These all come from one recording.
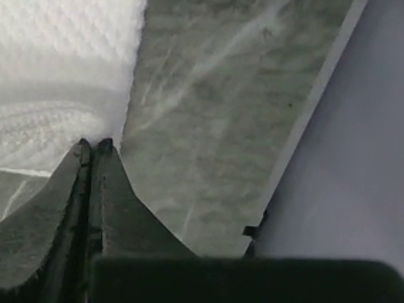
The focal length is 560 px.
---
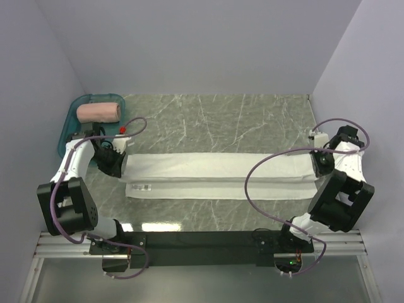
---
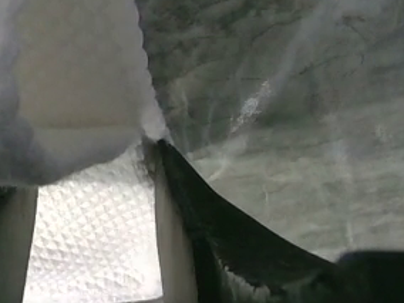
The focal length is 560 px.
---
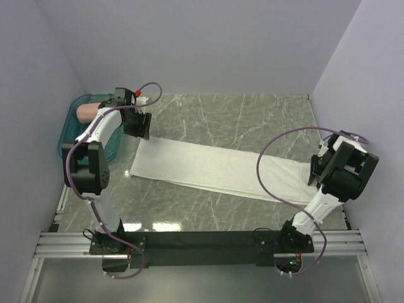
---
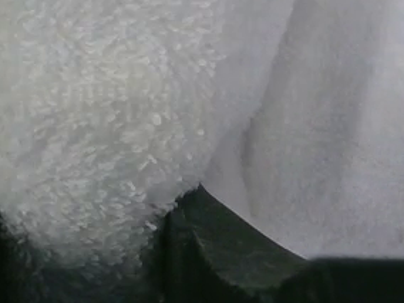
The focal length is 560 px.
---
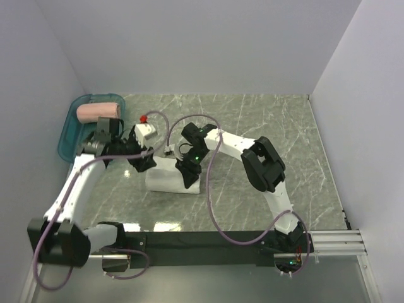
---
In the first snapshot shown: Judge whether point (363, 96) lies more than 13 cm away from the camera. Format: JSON {"answer": true}
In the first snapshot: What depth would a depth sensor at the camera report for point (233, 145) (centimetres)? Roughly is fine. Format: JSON {"answer_cm": 27}
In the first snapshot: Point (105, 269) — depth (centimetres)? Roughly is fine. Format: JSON {"answer_cm": 3}
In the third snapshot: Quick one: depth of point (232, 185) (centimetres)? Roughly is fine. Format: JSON {"answer_cm": 17}
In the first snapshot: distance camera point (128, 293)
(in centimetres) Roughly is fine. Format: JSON {"answer_cm": 3}
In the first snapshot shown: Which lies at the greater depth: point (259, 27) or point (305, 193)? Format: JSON {"answer": "point (305, 193)"}
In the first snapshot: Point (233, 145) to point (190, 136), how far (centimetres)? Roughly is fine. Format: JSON {"answer_cm": 2}
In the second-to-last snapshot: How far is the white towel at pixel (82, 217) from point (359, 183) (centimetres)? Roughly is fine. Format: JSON {"answer_cm": 9}
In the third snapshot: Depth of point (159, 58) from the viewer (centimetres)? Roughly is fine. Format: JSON {"answer_cm": 12}
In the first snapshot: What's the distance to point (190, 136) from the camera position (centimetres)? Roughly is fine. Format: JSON {"answer_cm": 26}
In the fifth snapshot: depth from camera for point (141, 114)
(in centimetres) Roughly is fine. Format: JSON {"answer_cm": 9}
